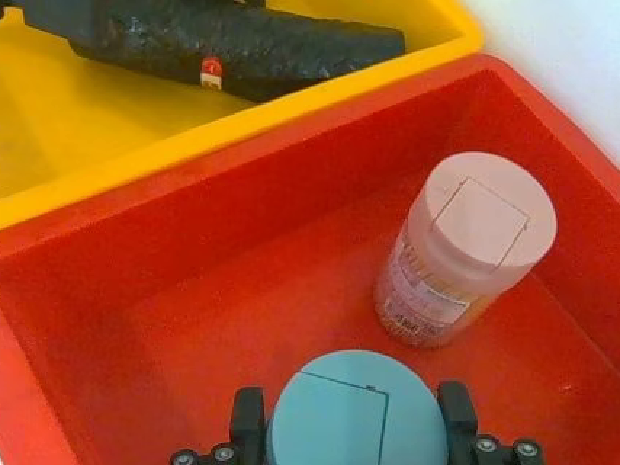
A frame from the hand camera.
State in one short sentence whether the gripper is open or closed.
The gripper is closed around an object, with its fingers held apart by it.
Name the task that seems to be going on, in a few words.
Moving lidded containers into or out of a bin
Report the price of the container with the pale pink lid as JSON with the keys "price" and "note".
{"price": null, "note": "The price can't be told from the photo."}
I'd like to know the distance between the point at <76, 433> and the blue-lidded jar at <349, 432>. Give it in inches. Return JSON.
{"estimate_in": 3.2}
